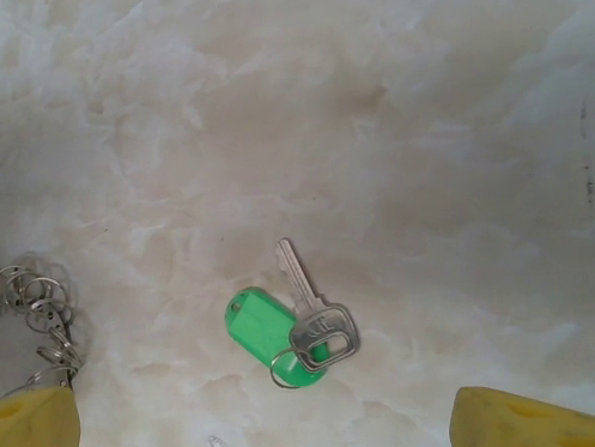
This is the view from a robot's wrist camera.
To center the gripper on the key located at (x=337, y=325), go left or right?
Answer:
right
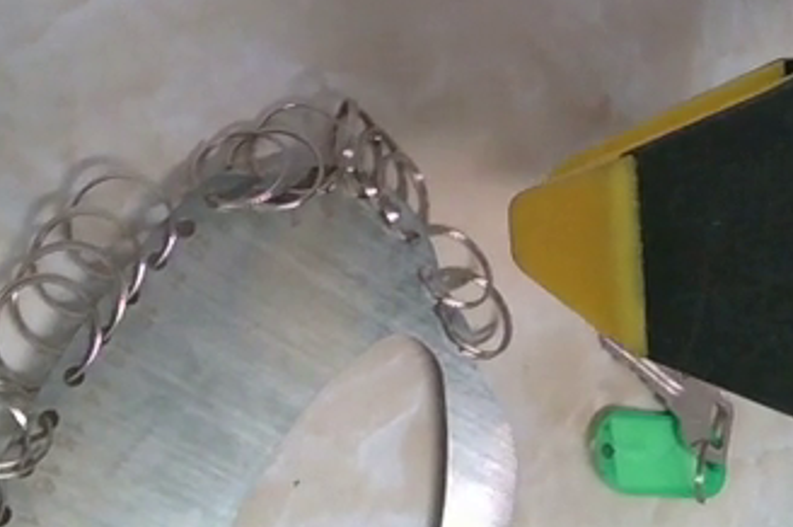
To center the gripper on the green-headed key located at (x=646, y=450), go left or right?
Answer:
right
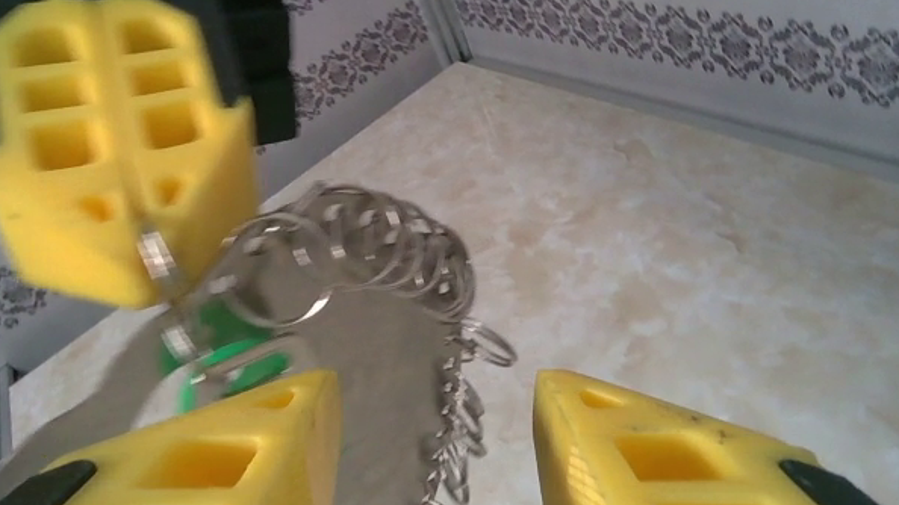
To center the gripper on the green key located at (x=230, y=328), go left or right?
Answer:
left
